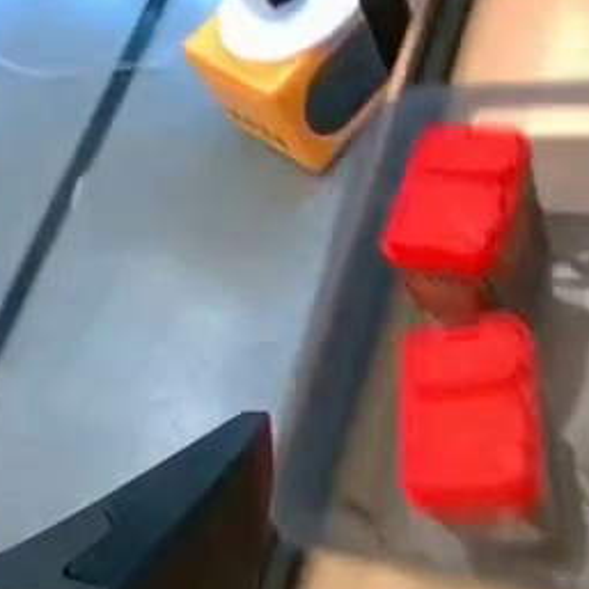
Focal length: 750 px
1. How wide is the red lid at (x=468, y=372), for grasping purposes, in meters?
Approximately 0.046 metres
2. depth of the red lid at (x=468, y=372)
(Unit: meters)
Approximately 0.251 metres
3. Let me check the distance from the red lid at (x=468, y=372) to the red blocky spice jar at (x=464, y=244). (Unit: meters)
Approximately 0.050 metres
